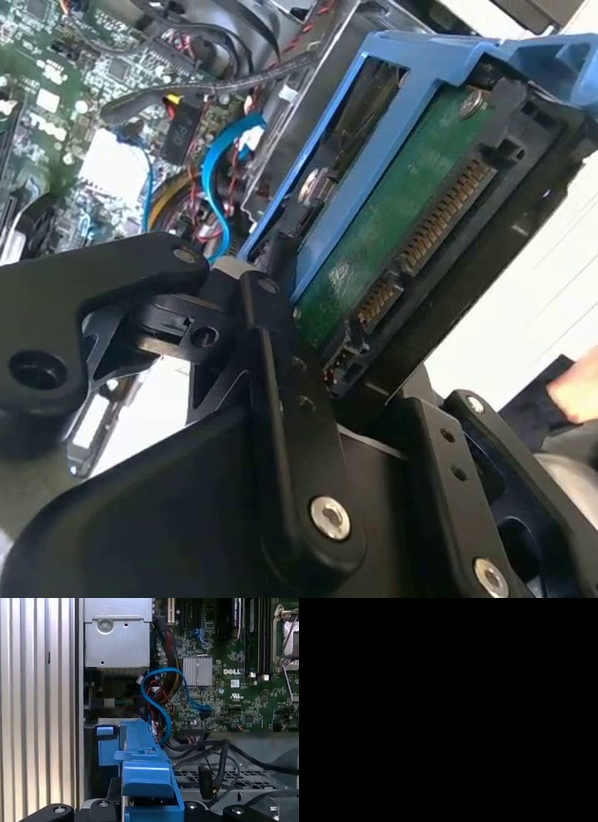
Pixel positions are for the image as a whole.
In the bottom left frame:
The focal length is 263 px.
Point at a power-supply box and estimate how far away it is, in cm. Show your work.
Position in the image: (117, 632)
Endpoints: (84, 610), (151, 610)
Span in pixels = 151 − 84 = 67 px
Actual span ≈ 6.4 cm
Depth = focal length × actual span / span in pixels = 263 × 6.4 / 67 = 25.1 cm
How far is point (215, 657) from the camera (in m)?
0.393
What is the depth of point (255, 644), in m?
0.371
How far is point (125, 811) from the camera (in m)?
0.106
